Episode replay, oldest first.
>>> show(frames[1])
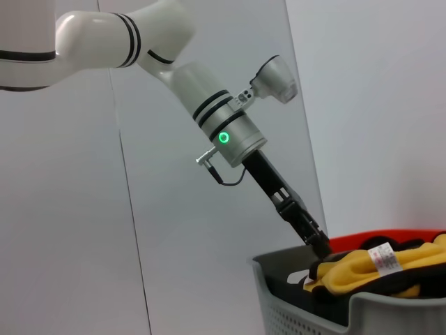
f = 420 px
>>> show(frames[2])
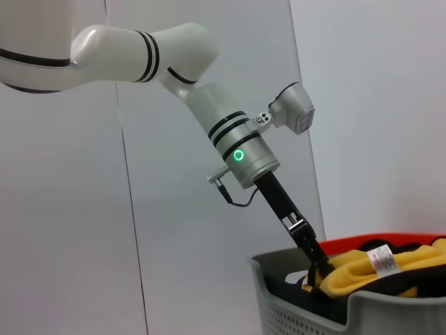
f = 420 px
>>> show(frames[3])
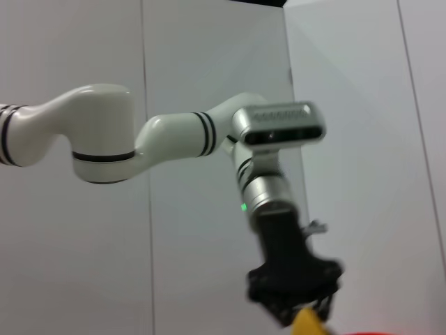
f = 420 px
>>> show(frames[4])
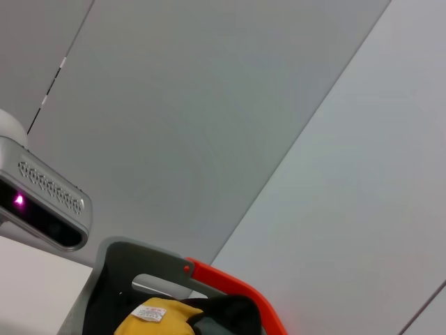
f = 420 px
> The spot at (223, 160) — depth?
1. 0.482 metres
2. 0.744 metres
2.
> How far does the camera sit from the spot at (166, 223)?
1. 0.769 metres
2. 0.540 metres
1.
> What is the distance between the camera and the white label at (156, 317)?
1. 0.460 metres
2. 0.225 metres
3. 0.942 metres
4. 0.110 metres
1.
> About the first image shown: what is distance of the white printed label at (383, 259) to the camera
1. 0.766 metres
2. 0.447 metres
2.
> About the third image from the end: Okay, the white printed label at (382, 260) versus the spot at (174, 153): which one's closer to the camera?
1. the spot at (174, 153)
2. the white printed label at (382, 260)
2.
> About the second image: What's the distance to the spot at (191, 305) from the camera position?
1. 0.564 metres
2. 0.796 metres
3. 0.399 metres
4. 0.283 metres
2.
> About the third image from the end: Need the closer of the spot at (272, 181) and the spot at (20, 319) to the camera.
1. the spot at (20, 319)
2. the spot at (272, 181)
2.
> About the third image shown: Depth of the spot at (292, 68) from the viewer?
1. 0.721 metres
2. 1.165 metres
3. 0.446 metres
2.
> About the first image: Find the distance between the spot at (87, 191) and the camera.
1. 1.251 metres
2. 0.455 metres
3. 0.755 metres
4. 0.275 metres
3.
